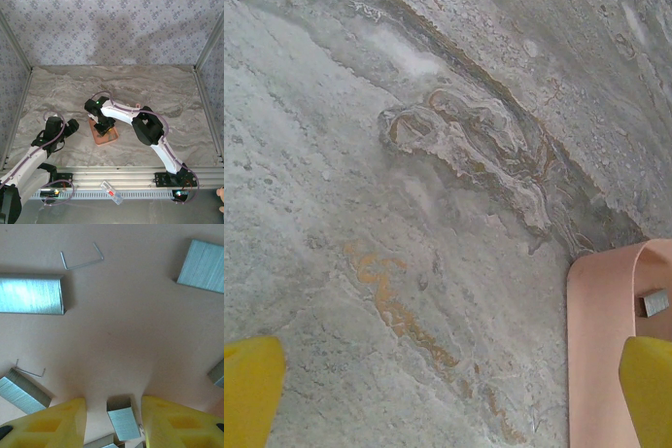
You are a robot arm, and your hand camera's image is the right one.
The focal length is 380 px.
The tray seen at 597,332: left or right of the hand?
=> right
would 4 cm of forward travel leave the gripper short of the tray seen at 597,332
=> yes
